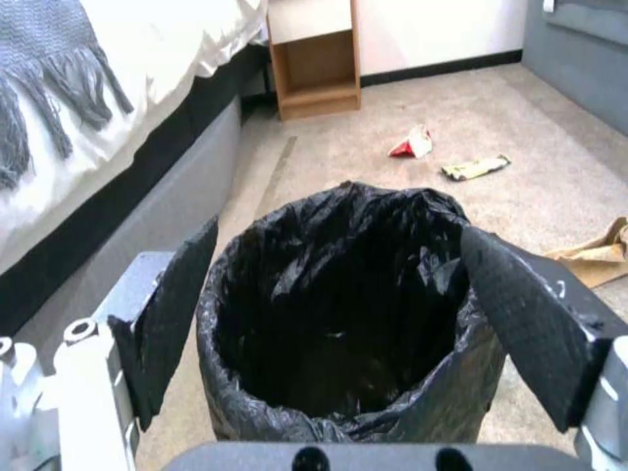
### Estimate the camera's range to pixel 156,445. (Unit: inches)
Maybe 20.5 in.

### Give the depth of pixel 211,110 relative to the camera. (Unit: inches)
42.0 in.

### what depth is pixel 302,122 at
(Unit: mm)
The depth is 1554 mm.

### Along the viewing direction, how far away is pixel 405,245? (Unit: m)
I'd estimate 0.381 m.

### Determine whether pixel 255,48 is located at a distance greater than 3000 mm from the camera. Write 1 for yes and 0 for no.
0

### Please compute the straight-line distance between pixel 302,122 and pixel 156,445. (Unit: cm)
Around 124.8 cm.

